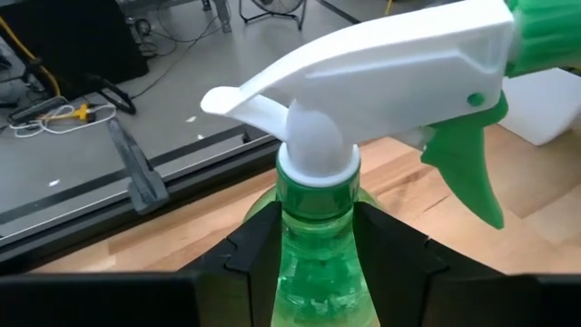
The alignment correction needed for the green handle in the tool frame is 1.7 in to the right and 1.1 in up.
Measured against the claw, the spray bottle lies right.
